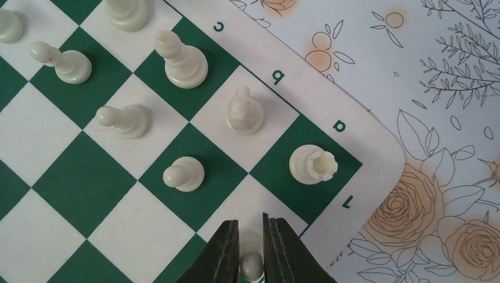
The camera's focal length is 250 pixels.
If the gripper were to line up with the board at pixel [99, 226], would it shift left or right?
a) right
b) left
b) left
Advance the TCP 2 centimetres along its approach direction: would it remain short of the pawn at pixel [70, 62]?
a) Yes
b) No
a) Yes
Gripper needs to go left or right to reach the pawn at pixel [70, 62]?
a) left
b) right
a) left
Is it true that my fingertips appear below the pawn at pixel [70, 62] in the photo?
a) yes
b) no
a) yes
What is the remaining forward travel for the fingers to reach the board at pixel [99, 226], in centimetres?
1.7 centimetres
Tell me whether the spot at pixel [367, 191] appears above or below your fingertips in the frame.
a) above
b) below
a) above
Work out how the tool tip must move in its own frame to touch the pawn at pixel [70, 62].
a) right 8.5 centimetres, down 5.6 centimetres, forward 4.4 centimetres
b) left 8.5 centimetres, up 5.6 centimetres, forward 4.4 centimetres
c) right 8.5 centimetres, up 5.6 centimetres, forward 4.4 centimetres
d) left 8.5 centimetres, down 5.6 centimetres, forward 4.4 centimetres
b) left 8.5 centimetres, up 5.6 centimetres, forward 4.4 centimetres
